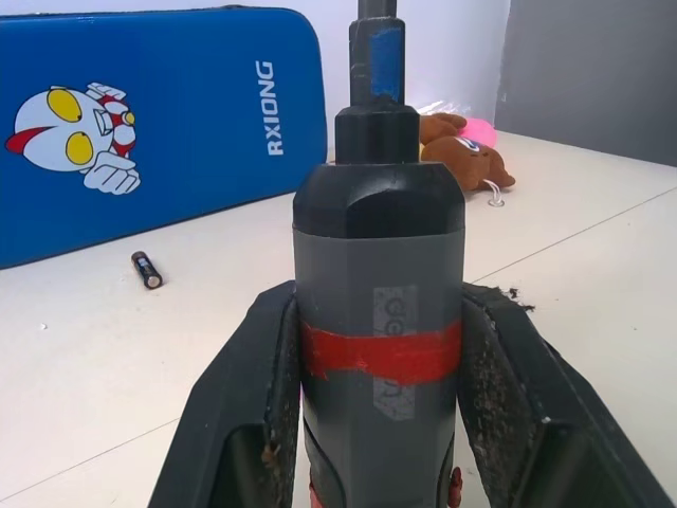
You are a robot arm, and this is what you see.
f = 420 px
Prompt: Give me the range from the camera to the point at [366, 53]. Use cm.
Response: About 7.5 centimeters.

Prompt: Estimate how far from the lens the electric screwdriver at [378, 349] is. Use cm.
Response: About 7.4 centimeters.

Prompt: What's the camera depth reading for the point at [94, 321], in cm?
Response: About 28.2 centimeters.

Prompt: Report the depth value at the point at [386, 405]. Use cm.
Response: About 7.6 centimeters.

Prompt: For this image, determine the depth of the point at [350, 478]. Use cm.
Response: About 8.2 centimeters.

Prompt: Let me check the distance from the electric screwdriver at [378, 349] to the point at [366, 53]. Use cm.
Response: About 5.3 centimeters.

